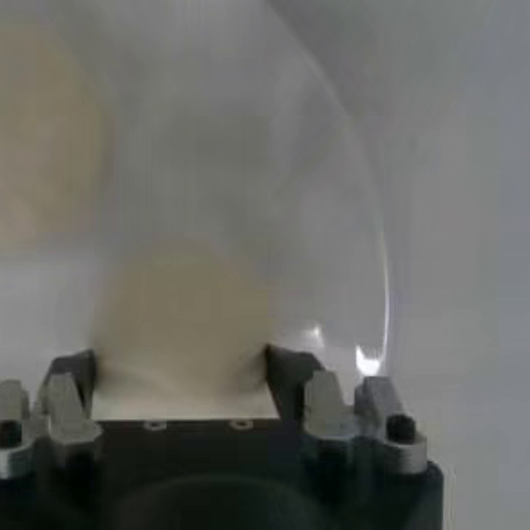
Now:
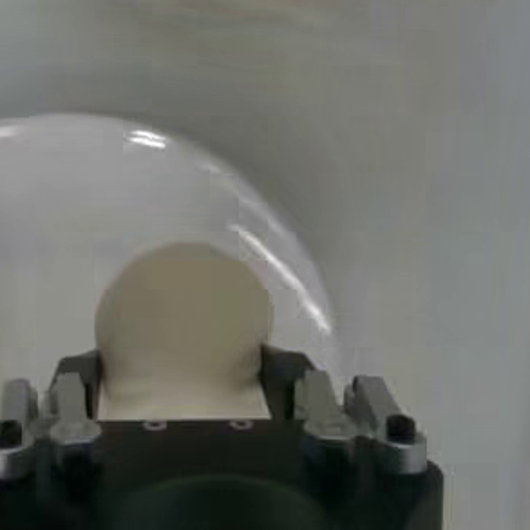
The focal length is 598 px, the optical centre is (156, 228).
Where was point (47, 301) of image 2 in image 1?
out of view
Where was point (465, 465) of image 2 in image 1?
out of view
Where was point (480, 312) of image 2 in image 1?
out of view
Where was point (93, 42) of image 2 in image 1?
out of view
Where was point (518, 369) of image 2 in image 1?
out of view
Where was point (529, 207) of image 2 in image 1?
out of view
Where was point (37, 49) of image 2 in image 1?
out of view
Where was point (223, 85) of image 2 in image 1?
out of view
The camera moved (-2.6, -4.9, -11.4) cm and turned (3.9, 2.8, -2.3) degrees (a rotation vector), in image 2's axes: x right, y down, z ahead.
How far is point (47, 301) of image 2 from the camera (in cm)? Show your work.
In image 1: out of view, so can't triangulate
Estimated depth ~ 33.3 cm
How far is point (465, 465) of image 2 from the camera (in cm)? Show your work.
In image 1: out of view, so can't triangulate
Estimated depth ~ 41.9 cm
